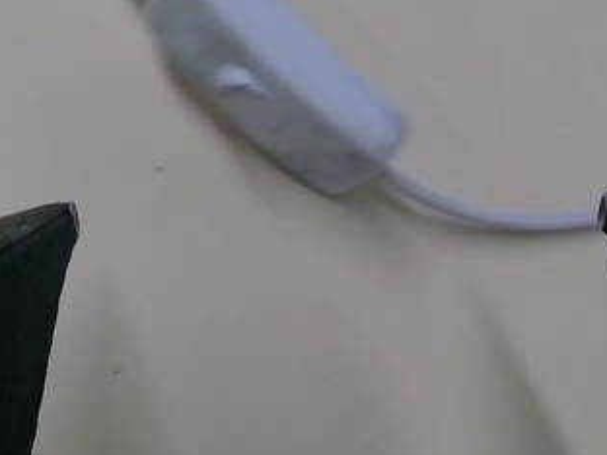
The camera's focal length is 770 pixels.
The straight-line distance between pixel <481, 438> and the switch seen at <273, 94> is 76 millimetres.
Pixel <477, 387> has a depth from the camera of 153 millimetres.
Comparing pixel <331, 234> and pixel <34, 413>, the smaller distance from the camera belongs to pixel <34, 413>.
